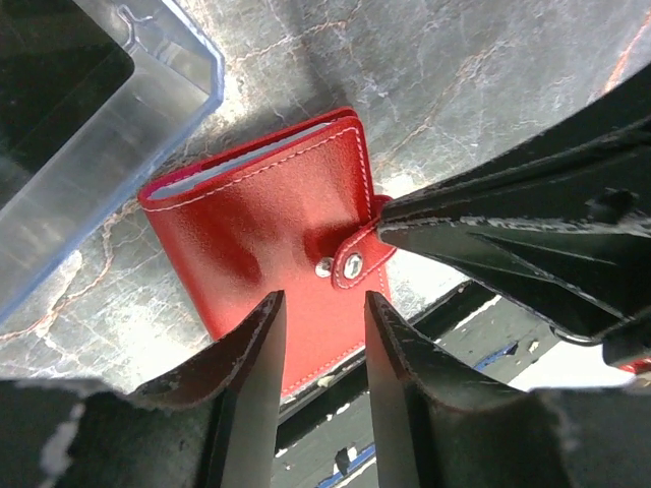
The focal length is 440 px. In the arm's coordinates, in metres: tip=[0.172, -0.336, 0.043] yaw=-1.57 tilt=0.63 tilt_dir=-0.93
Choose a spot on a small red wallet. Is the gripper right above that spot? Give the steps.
Small red wallet: at (264, 214)
Spot straight below the gripper: (302, 276)
Gap right in the image ≈ -0.012 m
Gap up in the image ≈ 0.029 m
Image right, in the arm's axes = (cos(yaw), sin(yaw)) = (cos(-1.57), sin(-1.57)) = (0.001, -1.000)
Image up, in the arm's axes = (-sin(yaw), cos(yaw)) = (1.000, 0.001)
Move = gap right × image right + gap up × image up = -0.012 × (0.001, -1.000) + 0.029 × (1.000, 0.001) = (0.029, 0.012) m
Goal = tip + move = (0.172, -0.336) + (0.029, 0.012) = (0.201, -0.324) m
Length of the move = √(0.029² + 0.012²) = 0.031 m
Lined up (within 0.02 m)? 0.031 ≥ 0.02, so no
